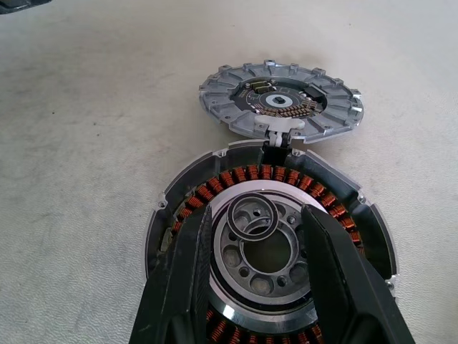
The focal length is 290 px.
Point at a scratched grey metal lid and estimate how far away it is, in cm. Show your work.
Pixel: (285, 103)
Edges: (200, 89), (361, 118)
Size in the image = sqrt((361 - 200)^2 + (118 - 89)^2) = 164 px
True size: about 8.4 cm
Depth = focal length * true size / size in the image = 290 * 8.4 / 164 = 14.9 cm
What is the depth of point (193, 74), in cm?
19.0
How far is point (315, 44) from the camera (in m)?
0.215
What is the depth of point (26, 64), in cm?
18.8
